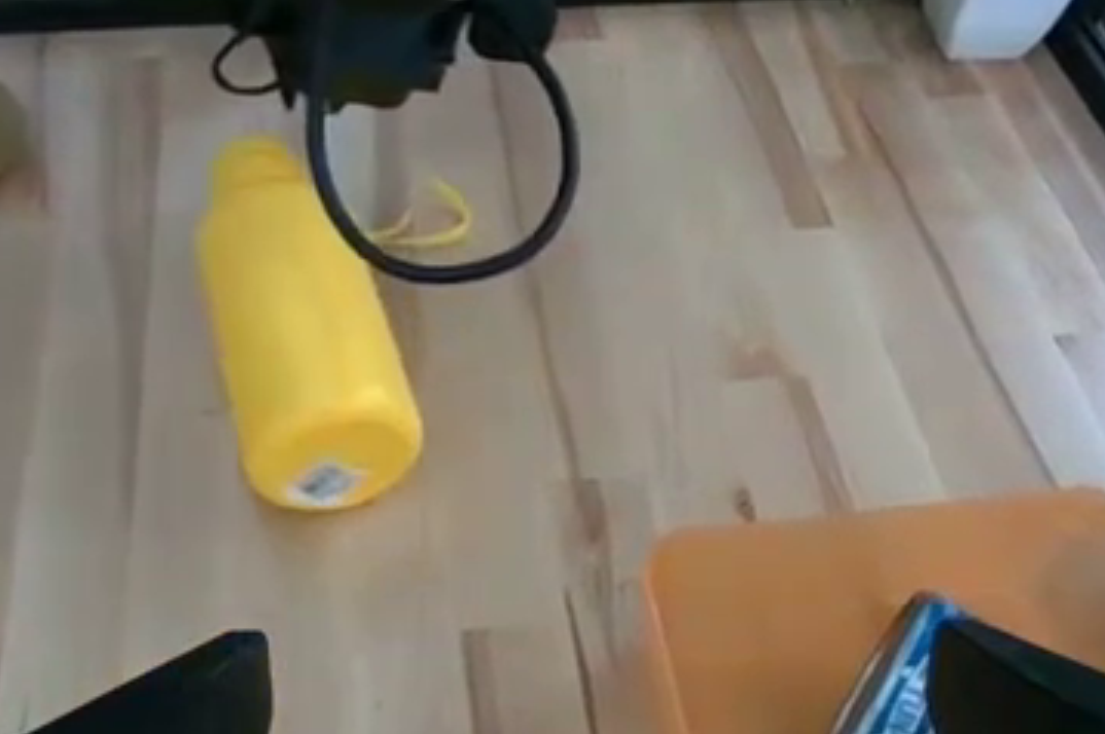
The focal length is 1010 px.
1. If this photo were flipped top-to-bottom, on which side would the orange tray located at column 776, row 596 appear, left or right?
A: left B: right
B
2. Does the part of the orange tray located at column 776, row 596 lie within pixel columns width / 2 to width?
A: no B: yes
B
